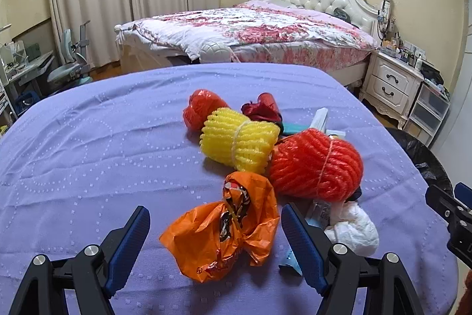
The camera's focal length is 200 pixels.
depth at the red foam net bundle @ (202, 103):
8 in
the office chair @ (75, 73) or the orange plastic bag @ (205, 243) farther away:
The office chair
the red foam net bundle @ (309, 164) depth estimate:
5 in
